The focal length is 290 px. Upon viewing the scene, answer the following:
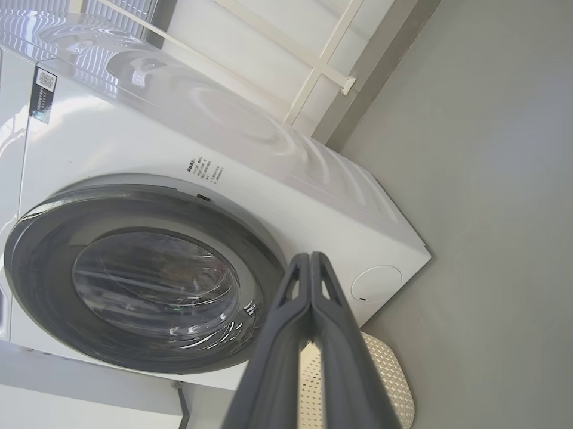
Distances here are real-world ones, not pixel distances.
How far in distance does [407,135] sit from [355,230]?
1.542ft

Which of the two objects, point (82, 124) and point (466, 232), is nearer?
point (82, 124)

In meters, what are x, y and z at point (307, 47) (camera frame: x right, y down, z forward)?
(0.076, -0.612, 1.058)

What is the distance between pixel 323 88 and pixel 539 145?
844 millimetres

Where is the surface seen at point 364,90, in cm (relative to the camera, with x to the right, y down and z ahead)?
(29.0, -45.5, 105.9)

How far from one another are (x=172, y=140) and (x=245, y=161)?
0.100m

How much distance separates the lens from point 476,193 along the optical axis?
0.542 m

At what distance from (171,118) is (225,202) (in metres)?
0.138

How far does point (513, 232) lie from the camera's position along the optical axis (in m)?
0.447

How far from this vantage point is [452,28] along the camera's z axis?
0.825 m

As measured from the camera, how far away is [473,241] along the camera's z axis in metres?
0.510

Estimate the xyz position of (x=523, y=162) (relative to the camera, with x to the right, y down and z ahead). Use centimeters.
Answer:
(40.6, -8.9, 47.2)

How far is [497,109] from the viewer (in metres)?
0.564

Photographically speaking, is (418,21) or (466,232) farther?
(418,21)

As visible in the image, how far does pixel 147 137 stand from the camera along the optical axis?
0.389 meters

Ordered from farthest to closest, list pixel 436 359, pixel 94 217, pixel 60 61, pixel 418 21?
pixel 418 21
pixel 436 359
pixel 94 217
pixel 60 61

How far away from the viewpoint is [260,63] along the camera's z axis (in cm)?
106.5

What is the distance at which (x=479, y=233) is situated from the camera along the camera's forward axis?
0.504m

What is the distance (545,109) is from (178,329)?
2.670 ft

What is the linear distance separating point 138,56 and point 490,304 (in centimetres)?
71.6

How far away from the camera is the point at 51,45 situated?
370 millimetres

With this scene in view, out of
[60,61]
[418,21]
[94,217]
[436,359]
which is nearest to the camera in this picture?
[60,61]

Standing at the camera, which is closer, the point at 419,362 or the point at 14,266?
the point at 14,266
